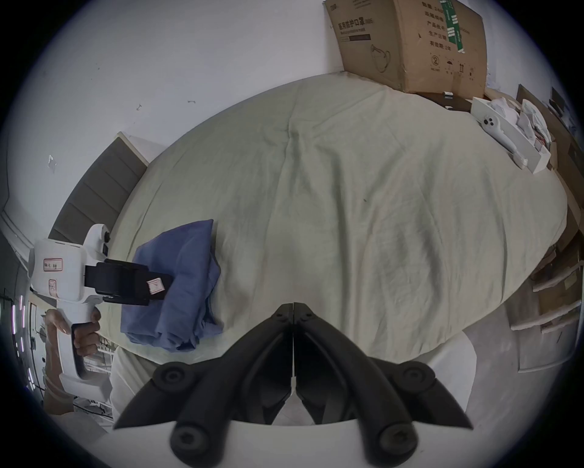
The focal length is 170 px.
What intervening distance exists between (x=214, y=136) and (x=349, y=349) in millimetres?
712

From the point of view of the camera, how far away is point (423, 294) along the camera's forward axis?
13.4cm

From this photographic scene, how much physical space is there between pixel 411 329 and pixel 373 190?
17.4 centimetres

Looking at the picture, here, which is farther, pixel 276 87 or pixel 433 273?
pixel 276 87

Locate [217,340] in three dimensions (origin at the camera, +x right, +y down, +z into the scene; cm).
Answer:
(-9.2, 13.1, 17.5)

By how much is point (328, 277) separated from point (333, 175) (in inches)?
5.99

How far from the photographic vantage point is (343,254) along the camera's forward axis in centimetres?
18.3

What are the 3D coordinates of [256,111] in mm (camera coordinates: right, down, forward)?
(-135, -465, 541)

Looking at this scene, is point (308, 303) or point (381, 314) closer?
point (381, 314)

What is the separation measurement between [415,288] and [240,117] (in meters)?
0.76

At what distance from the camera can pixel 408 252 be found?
16.0 cm

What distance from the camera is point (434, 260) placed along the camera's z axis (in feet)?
0.47

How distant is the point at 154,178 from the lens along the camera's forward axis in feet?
1.99

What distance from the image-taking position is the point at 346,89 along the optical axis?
0.45 metres

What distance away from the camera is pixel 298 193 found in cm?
24.6

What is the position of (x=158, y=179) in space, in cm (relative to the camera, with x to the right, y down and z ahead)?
(-54.5, -22.4, 54.9)

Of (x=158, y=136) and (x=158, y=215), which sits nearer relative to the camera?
(x=158, y=215)

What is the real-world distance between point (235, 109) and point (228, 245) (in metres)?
0.81

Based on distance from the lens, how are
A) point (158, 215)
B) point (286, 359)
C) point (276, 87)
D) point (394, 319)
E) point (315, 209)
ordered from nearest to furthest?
point (286, 359)
point (394, 319)
point (315, 209)
point (158, 215)
point (276, 87)

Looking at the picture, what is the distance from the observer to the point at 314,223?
0.702 feet

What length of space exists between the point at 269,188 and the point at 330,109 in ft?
1.01

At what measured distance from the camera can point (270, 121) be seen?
43.1cm

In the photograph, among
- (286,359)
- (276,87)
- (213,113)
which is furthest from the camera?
(213,113)
